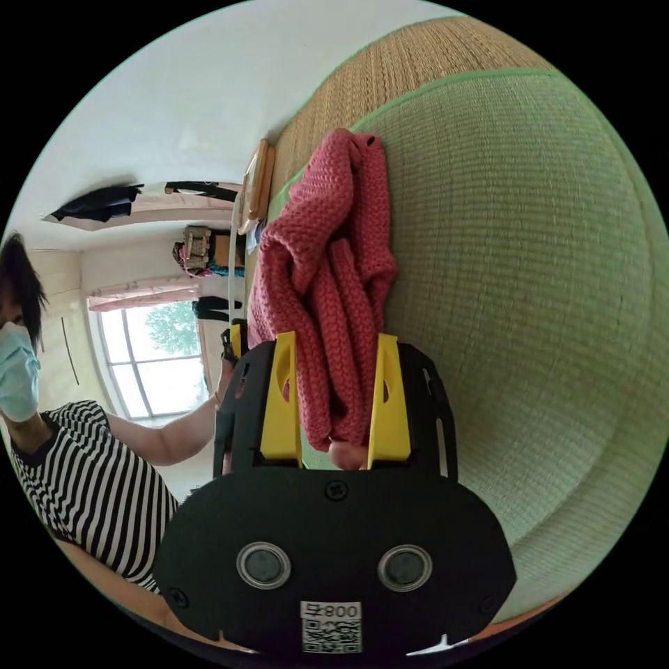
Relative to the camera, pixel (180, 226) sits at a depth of 155.2 cm.
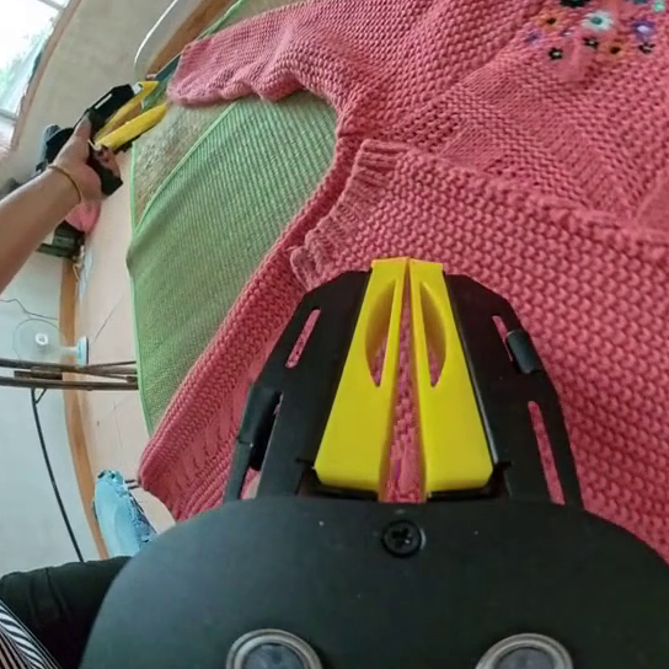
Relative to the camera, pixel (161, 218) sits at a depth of 45.2 cm.
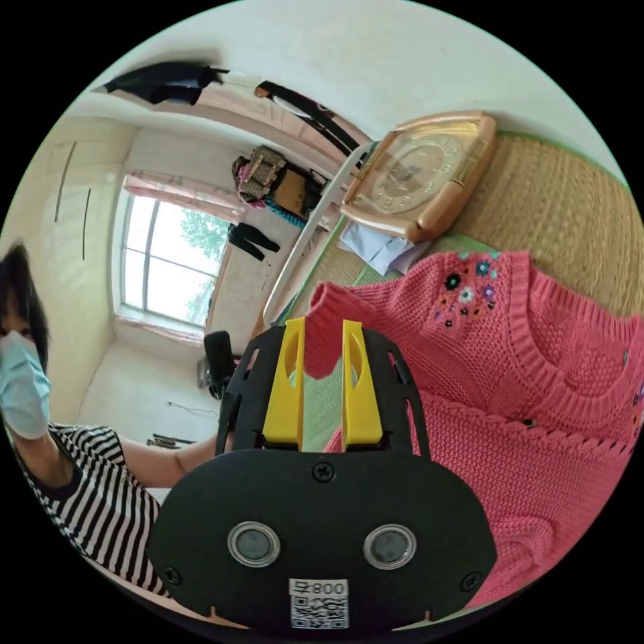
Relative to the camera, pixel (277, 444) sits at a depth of 6.0 cm.
